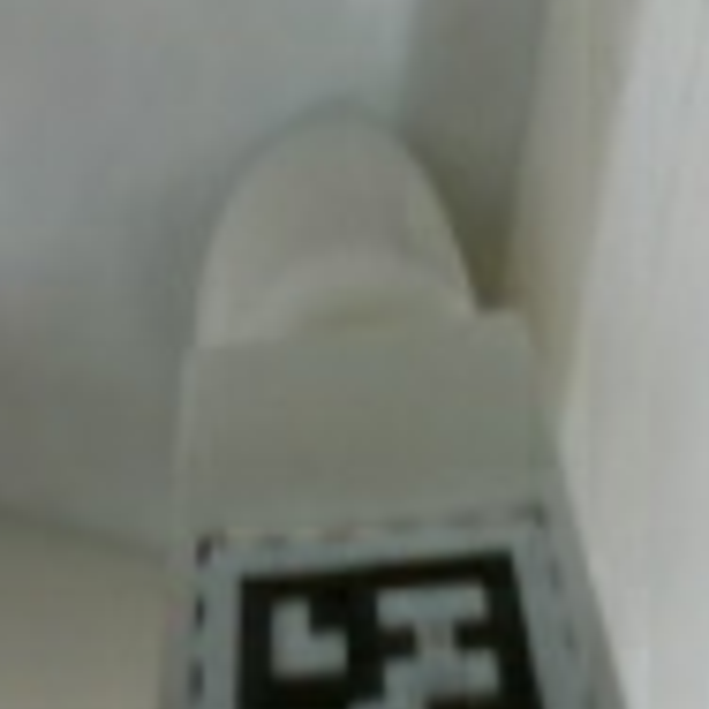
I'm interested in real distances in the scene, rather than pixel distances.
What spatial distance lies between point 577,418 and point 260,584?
0.147ft

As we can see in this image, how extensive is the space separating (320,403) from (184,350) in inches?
1.76

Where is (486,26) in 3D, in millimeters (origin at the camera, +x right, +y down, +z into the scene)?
(15, -21, 139)

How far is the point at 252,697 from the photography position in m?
0.081

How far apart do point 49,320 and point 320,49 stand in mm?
37

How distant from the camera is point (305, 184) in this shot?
0.421 feet

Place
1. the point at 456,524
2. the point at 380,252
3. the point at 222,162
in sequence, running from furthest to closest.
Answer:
the point at 222,162 → the point at 380,252 → the point at 456,524

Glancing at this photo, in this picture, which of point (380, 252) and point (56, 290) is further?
point (56, 290)

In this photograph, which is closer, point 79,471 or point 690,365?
point 690,365

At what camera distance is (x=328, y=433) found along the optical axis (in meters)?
0.099

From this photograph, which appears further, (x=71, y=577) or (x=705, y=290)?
(x=71, y=577)

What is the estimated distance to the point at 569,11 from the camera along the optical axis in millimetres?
133

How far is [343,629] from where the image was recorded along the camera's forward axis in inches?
3.34

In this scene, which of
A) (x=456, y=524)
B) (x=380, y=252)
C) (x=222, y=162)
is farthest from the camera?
(x=222, y=162)

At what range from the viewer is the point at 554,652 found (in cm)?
8.3

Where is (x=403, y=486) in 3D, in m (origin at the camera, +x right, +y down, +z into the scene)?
(0.004, 0.006, 0.094)

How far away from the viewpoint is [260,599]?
0.285 ft

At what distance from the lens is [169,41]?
0.135 meters

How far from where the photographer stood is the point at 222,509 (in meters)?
0.093

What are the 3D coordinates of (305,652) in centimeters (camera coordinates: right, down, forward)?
(-0.3, 1.2, 8.4)

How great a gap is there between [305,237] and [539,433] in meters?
0.032

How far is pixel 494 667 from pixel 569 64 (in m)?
0.058
